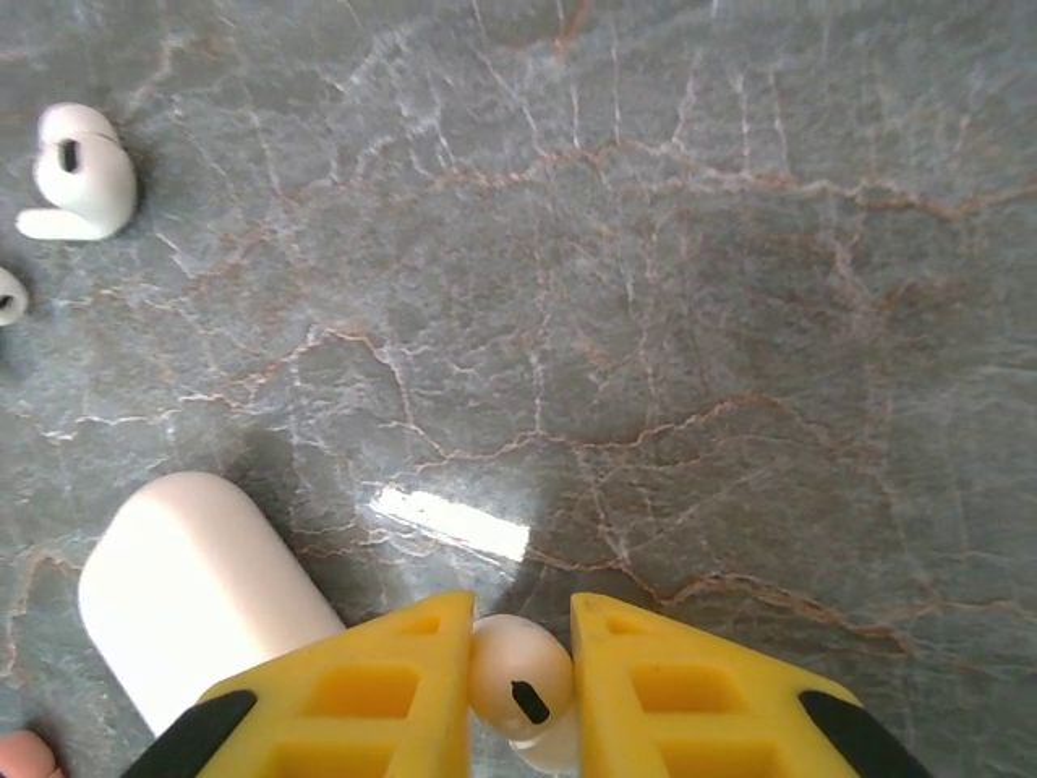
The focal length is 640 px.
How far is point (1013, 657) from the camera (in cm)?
7.7
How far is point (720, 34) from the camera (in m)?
0.079
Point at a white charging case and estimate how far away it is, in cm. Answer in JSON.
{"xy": [196, 595], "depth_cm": 10.5}
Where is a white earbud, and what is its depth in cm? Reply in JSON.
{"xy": [85, 174], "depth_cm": 11.1}
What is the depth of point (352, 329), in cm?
10.8
